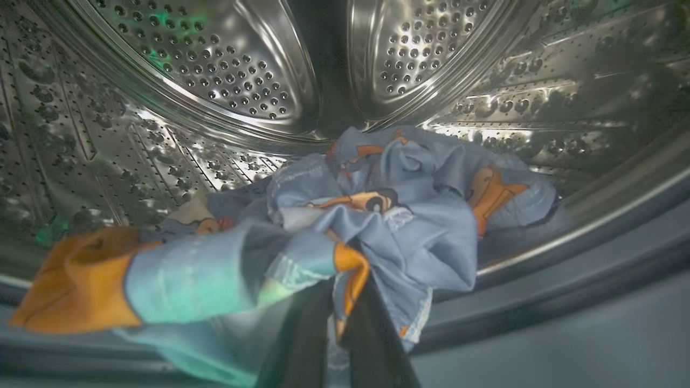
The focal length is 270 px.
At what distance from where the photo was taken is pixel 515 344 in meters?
0.125

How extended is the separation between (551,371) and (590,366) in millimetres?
15

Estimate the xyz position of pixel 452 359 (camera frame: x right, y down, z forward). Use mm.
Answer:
(56, 89, 133)

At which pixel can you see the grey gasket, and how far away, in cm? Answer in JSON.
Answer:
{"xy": [538, 291], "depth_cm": 13.4}

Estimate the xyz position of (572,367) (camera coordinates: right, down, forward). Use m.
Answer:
(0.098, 0.078, 0.107)

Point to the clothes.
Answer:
(388, 215)

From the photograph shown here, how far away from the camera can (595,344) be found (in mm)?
106

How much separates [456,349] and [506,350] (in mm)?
24

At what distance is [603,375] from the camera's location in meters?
0.099

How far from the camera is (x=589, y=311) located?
0.115 metres

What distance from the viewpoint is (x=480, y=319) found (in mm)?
142

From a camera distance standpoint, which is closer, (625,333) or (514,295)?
(625,333)

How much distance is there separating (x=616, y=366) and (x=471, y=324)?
0.196 ft

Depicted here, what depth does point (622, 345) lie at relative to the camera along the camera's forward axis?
9.9 centimetres

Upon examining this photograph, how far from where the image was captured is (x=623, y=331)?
101 mm

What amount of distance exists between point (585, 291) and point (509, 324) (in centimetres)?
3.9

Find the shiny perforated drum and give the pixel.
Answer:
[243, 70]

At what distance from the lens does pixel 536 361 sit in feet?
0.380
